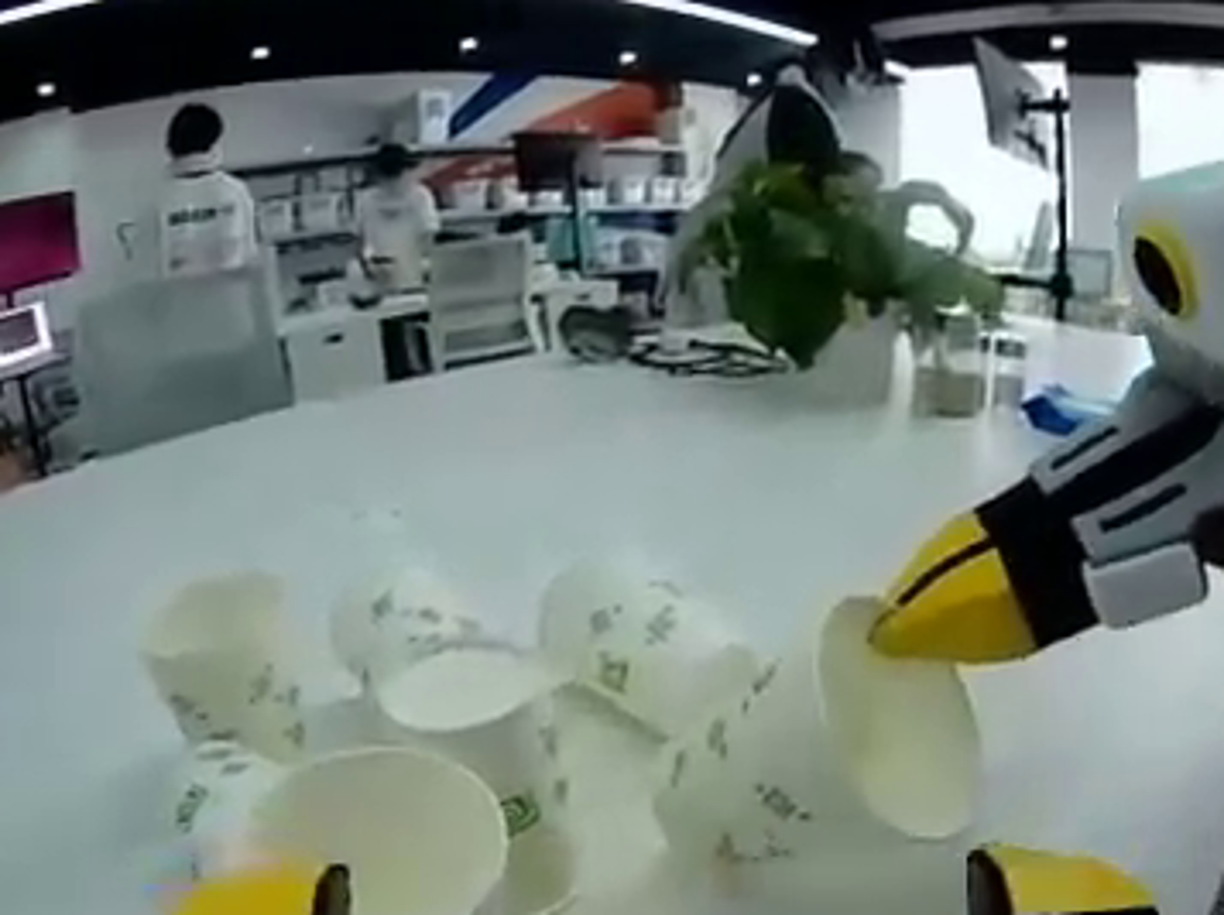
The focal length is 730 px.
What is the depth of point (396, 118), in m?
4.875
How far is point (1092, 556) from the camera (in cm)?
16.4
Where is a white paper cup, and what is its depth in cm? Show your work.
Pixel: (625, 628)
Edges: (610, 698), (679, 588)
Size in the image = sqrt((679 - 610)**2 + (698 - 588)**2) = 130 px
Physical size ~ 5.5 cm
Depth = focal length * physical size / size in the image = 730 * 5.5 / 130 = 30.9 cm
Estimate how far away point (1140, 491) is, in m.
0.165
